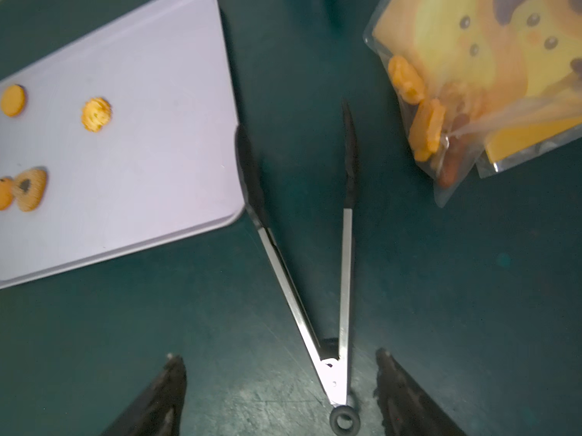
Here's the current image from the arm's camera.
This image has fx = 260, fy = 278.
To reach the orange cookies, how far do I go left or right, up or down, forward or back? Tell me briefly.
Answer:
Should be 9.4 inches left, 2.3 inches up and 11.6 inches forward.
